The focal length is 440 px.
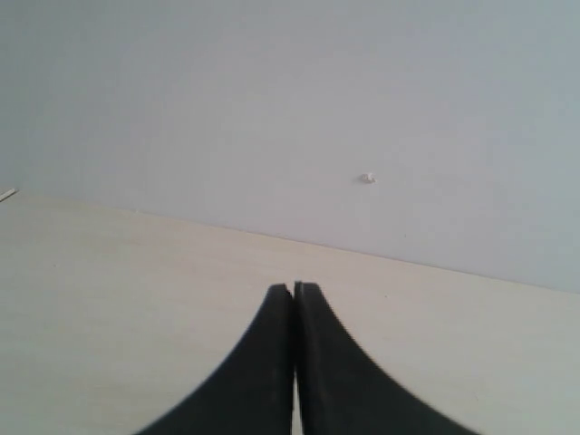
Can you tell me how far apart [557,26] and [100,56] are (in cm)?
58.0

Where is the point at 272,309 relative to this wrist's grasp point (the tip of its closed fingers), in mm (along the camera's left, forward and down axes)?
(5, -20, -7)

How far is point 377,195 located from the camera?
2.170 feet

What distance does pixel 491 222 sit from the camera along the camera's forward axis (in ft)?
2.210

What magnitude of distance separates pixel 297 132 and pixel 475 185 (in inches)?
10.57

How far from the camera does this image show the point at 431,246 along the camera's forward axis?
0.696 m

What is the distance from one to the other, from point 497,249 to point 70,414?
1.988 feet

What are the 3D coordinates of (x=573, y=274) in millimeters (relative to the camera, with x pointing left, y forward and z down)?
(-446, 707, 120)

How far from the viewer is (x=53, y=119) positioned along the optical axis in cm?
63.1

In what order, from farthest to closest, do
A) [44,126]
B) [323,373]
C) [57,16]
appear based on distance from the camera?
[44,126] → [57,16] → [323,373]

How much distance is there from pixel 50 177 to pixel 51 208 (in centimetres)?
5.1

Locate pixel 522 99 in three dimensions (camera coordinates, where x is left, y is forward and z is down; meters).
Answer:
(-0.308, 0.593, -0.129)

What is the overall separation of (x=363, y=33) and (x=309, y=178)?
0.210 metres

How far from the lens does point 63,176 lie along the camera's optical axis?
0.669m

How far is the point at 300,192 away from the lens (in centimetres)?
66.5

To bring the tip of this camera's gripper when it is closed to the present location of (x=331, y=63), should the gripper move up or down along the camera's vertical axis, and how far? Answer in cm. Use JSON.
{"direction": "up", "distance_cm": 20.6}

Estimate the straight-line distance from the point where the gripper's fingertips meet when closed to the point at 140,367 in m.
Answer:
0.337

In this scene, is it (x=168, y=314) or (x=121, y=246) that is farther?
(x=121, y=246)

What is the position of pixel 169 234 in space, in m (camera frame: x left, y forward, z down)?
(0.174, 0.650, 0.054)

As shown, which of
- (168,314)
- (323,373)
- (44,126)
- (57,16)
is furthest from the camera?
(44,126)

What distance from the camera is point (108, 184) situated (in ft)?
2.204

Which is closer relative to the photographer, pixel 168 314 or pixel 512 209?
pixel 168 314

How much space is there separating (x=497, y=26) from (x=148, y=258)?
52.6cm

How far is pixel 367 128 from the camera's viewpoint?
24.32 inches

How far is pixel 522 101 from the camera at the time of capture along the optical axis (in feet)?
1.950

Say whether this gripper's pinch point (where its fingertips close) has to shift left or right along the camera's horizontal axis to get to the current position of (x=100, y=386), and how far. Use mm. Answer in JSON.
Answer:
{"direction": "left", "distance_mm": 159}

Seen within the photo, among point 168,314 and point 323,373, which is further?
point 168,314
